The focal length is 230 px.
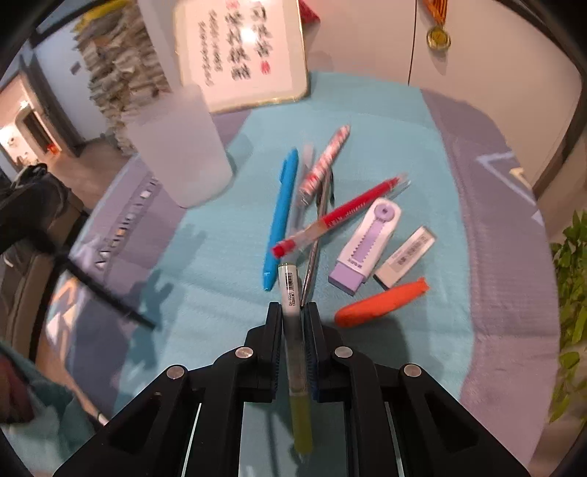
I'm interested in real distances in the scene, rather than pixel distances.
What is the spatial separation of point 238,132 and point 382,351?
0.273 m

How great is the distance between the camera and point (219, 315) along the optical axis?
0.475ft

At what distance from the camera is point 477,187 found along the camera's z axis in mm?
173

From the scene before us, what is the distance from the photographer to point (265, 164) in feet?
0.696

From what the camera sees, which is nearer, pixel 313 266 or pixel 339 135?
pixel 313 266

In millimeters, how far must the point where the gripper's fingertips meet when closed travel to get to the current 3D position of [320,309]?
21

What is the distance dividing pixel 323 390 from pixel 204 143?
6.96 inches

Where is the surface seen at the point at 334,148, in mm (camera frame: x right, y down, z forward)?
(42, -101, 203)

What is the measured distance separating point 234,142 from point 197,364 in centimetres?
23.3

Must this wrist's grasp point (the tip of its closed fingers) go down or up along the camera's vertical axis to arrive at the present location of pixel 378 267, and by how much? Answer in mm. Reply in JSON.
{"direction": "up", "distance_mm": 25}

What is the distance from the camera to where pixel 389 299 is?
0.129 metres

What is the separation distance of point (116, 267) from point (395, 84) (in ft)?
1.620

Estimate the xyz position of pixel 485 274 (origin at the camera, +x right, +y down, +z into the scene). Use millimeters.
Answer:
(158, 19, 133)

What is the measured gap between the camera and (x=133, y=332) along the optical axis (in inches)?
5.66

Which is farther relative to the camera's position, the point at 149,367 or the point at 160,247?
the point at 160,247

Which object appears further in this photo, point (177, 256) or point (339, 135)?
point (339, 135)

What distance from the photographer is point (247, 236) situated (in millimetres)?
173

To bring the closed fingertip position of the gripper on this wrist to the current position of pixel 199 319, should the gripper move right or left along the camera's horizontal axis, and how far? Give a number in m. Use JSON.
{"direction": "left", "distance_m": 0.066}

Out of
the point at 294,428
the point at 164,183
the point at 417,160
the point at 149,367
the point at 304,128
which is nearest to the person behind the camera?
the point at 294,428

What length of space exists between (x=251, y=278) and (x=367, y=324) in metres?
0.084

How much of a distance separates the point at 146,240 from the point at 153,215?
3.0 centimetres

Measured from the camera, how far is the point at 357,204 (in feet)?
0.527

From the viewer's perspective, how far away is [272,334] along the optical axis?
0.301 feet

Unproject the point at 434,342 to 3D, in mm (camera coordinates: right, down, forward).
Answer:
(94, 60, 118)

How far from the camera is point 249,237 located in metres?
0.173

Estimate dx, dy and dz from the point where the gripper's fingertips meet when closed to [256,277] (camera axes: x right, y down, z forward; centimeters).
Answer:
(-2.6, -1.8, 2.7)

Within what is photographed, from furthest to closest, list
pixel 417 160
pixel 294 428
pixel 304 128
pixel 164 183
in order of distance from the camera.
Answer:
pixel 304 128 → pixel 417 160 → pixel 164 183 → pixel 294 428
